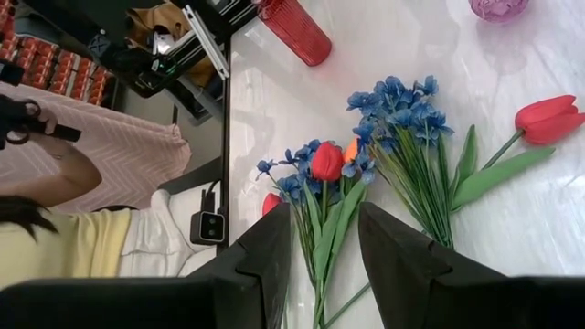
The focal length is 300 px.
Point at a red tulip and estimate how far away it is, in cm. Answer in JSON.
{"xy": [327, 160], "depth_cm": 34.3}
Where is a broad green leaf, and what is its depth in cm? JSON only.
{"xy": [486, 178], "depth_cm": 26.9}
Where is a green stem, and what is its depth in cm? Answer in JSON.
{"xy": [518, 133], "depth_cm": 26.8}
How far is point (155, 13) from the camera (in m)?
1.190
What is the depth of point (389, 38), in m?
0.396
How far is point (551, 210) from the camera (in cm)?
24.6
